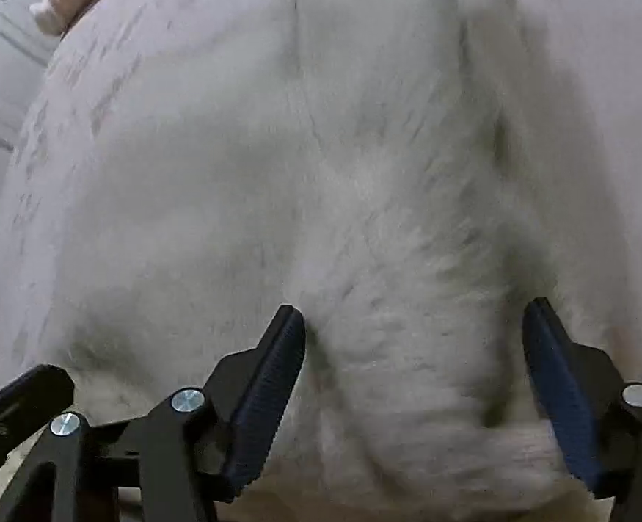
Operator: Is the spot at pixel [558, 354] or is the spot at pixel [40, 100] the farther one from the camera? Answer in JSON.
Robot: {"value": "spot at pixel [40, 100]"}
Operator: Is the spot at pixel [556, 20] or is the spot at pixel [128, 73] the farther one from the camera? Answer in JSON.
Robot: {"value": "spot at pixel [128, 73]"}
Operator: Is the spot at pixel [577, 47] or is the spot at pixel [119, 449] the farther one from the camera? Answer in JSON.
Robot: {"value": "spot at pixel [577, 47]"}
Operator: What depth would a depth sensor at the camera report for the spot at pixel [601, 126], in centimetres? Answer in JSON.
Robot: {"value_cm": 15.3}
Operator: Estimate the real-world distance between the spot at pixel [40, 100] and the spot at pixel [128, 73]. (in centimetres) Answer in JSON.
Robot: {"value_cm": 48.4}
